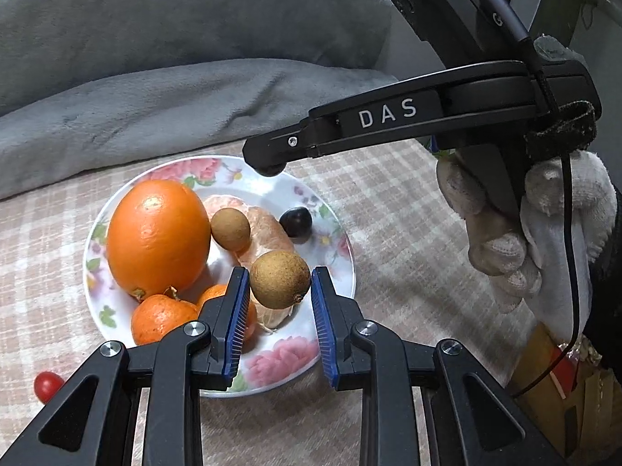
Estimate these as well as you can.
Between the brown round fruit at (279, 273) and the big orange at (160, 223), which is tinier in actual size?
the brown round fruit

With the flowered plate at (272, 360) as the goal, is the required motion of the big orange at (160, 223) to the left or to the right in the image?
right

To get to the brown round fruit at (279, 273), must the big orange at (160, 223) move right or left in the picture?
right

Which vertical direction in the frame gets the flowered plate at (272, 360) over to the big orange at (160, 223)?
up

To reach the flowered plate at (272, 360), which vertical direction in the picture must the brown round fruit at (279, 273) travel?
down

